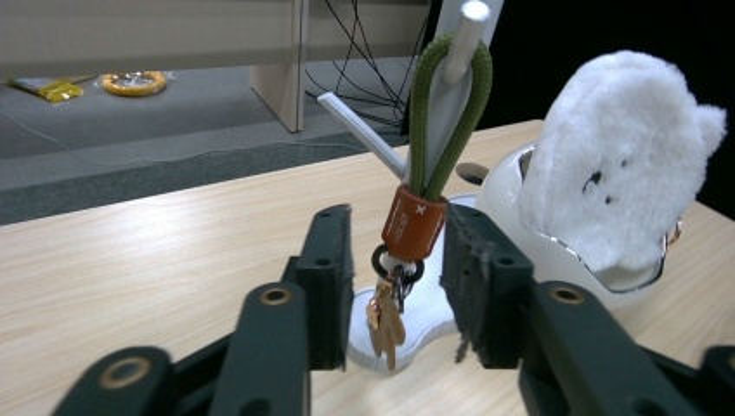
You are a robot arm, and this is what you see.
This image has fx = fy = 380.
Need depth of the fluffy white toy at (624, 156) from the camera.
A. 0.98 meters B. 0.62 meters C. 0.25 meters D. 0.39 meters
C. 0.25 meters
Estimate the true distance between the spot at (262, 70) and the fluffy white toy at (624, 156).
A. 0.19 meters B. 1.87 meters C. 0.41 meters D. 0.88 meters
B. 1.87 meters
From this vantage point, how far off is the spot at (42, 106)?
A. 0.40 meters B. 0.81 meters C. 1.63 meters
C. 1.63 meters
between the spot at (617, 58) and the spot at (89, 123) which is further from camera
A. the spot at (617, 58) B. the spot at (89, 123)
B. the spot at (89, 123)
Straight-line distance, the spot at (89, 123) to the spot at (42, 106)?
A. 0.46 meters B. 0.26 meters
B. 0.26 meters
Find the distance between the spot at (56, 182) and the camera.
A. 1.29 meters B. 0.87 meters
A. 1.29 meters
